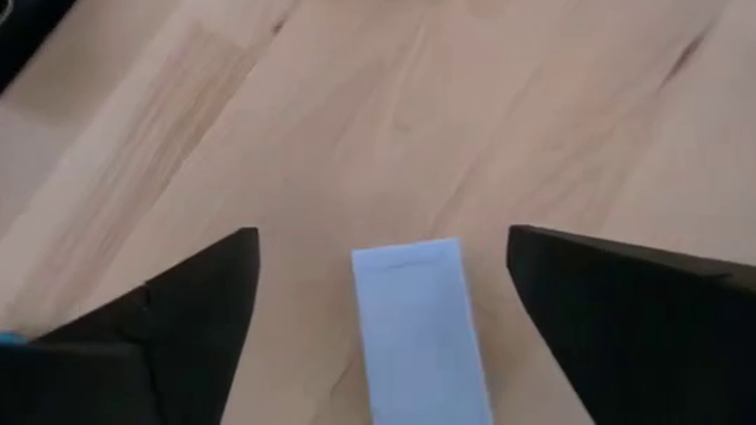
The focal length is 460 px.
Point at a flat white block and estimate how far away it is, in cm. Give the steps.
Location: (421, 327)
Opposite edges: (364, 344), (475, 330)
Span in the image = √((475 − 364)² + (344 − 330)²) = 112 px
Physical span ≈ 3.4 cm
Distance from the camera = focal length × physical span ÷ span in the image = 460 × 3.4 ÷ 112 = 14.0 cm
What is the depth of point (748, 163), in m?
0.15
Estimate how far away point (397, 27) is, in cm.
18.2
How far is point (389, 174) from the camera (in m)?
0.17
